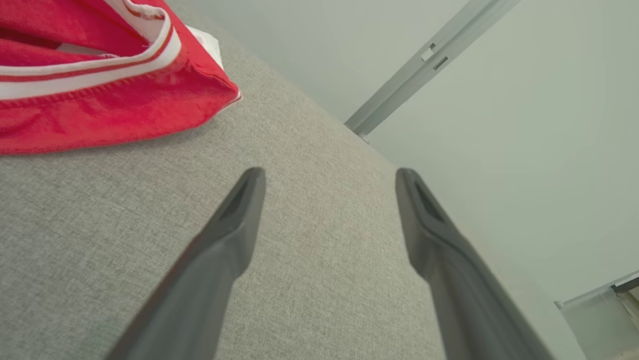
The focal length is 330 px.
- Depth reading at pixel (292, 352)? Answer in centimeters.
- 19.2 cm from the camera.
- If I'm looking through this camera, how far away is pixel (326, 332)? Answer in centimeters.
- 21.4 cm.
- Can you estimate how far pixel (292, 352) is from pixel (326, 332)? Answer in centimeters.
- It's about 2.9 cm.
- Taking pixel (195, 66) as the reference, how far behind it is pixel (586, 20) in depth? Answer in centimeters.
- Around 35.5 cm deeper.
